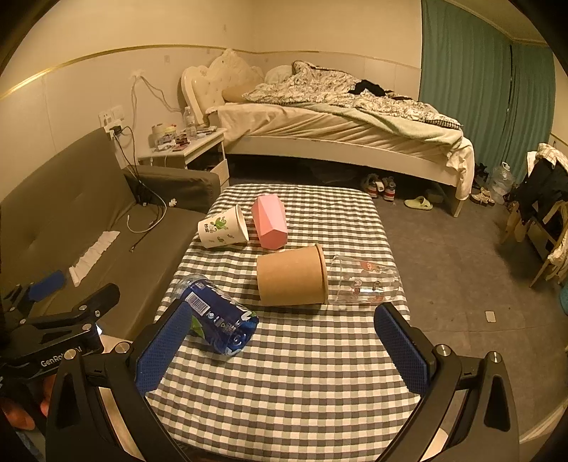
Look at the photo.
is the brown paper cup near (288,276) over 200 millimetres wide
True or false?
false
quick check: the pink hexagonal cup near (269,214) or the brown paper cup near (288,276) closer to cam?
brown paper cup
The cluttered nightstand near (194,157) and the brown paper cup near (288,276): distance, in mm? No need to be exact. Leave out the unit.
1081
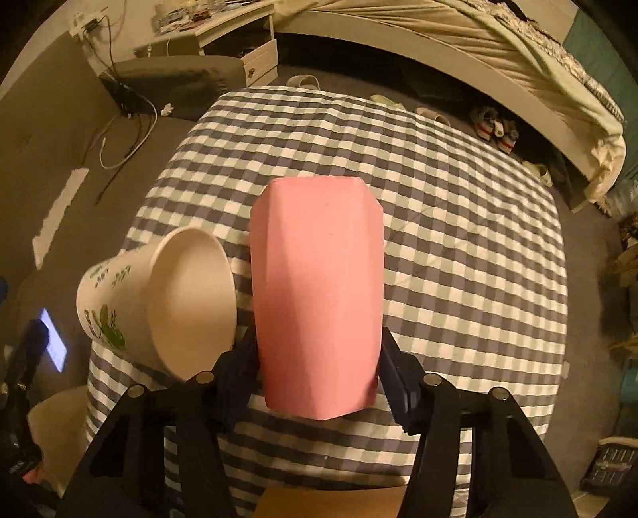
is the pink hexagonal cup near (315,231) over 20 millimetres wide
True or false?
true
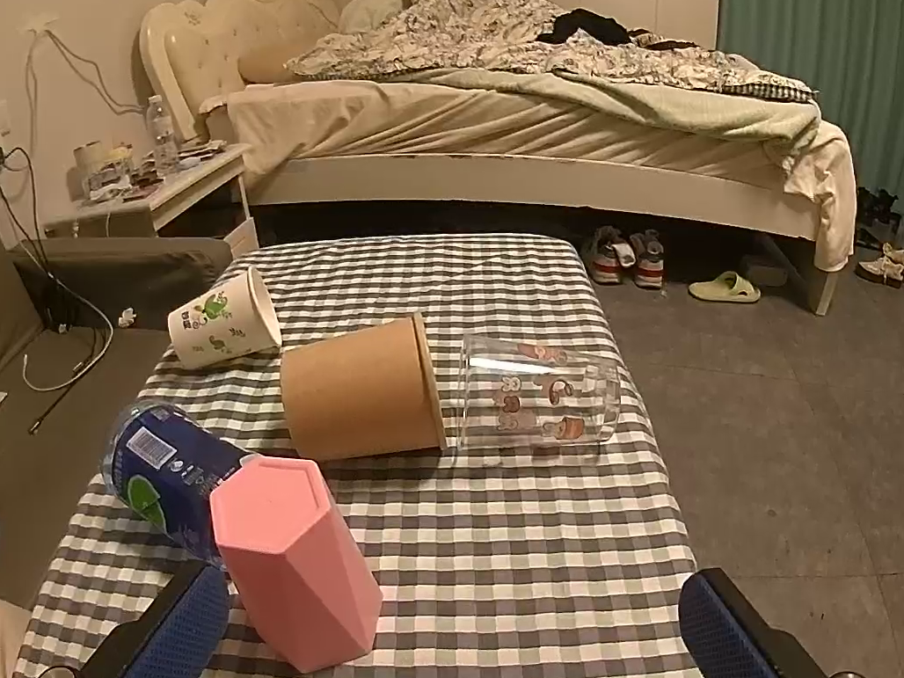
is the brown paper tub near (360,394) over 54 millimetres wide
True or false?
true
